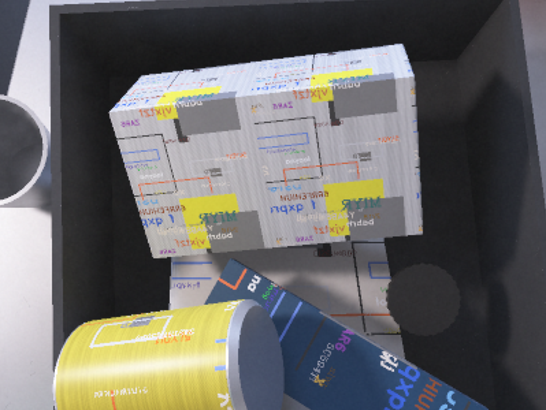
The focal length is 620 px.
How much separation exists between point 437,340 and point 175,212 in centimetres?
23.5

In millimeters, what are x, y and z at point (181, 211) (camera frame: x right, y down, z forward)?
(-55, 4, 377)

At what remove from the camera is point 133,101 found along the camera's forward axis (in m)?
0.359

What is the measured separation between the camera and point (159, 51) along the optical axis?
0.460 metres

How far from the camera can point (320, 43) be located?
1.507 feet

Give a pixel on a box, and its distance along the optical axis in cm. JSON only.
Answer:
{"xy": [274, 152], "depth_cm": 35.2}

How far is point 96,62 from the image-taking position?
472 mm

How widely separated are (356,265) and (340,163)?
0.113 meters

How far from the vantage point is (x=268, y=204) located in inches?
14.54

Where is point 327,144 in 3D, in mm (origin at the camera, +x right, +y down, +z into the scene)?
(31, -34, 347)

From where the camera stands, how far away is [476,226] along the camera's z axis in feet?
1.595

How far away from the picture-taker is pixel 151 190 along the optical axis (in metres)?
0.372

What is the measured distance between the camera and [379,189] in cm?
35.8

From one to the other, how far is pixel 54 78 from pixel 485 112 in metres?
0.300

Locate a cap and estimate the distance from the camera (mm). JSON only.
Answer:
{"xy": [423, 298], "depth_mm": 404}
